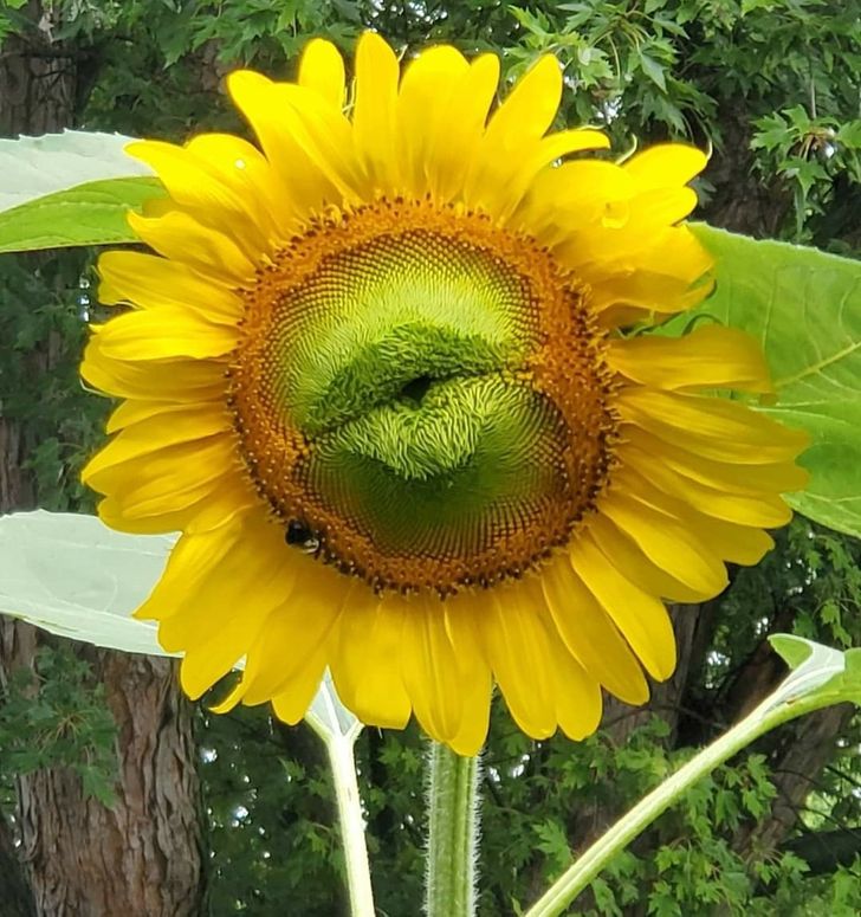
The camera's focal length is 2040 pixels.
The distance between the camera and the flower center comes out to 72.5cm.
The picture puts the yellow petal at (711, 426) at a depth of 71.4cm.
The scene depth at the point at (270, 554) is 77.0cm.
The depth of the point at (356, 258) is 74.8cm.
In the real scene, the yellow petal at (711, 426) and the flower center at (421, 395) are separated by 10.3cm, point to point.
The camera sees the point at (381, 258) at a depth of 74.7cm.
The range from the camera to the point at (41, 189) is 68.8cm.
